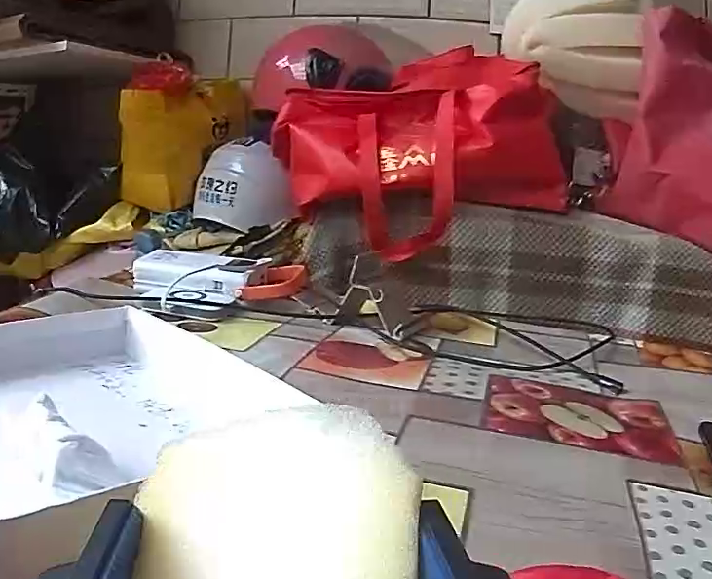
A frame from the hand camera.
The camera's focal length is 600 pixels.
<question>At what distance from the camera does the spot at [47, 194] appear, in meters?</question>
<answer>1.007</answer>
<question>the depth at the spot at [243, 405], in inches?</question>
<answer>14.3</answer>
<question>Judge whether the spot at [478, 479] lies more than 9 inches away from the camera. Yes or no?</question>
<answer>yes</answer>
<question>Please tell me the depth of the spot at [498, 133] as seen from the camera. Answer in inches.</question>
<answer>29.2</answer>
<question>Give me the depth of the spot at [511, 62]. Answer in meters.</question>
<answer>0.784</answer>
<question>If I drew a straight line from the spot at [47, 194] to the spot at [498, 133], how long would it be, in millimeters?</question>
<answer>796</answer>
